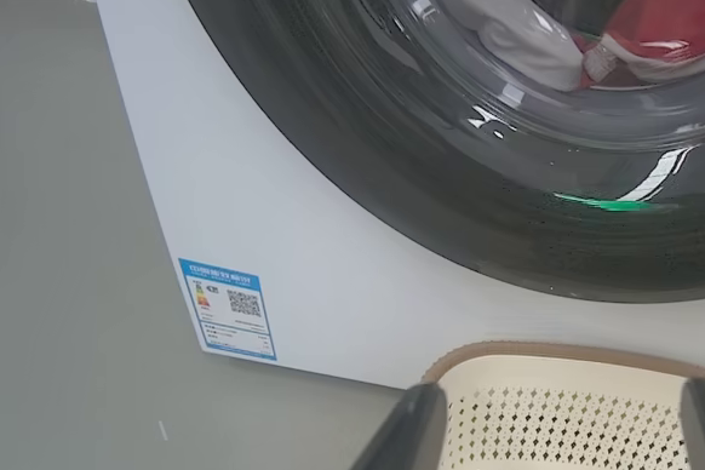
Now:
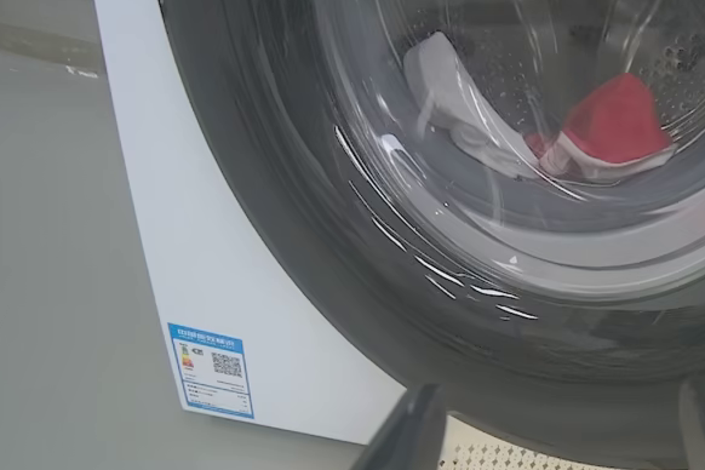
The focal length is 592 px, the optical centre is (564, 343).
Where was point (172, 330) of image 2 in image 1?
[184, 266]
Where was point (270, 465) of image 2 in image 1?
[296, 410]
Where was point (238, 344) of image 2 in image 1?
[254, 281]
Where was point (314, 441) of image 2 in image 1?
[341, 383]
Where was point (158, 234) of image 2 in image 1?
[161, 161]
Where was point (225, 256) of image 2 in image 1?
[235, 184]
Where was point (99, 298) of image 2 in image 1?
[112, 237]
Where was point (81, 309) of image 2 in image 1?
[94, 248]
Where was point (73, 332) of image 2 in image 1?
[86, 272]
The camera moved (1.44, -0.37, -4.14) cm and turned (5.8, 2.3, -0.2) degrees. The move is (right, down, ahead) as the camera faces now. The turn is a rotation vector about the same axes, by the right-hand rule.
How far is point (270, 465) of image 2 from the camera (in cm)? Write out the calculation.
Same point in image 1: (296, 410)
Lens distortion: small
Without the rotation = (296, 410) rotated by (-5.8, -2.3, 0.2) degrees = (262, 473)
Disparity in x = 262 - 270 = -8 px, too small to triangulate
Estimated depth ≈ 54.4 cm
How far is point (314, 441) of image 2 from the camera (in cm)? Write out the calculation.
Same point in image 1: (341, 383)
Lens distortion: small
Without the rotation = (341, 383) rotated by (-5.8, -2.3, 0.2) degrees = (310, 444)
Disparity in x = 310 - 314 = -4 px, too small to triangulate
Estimated depth ≈ 57.8 cm
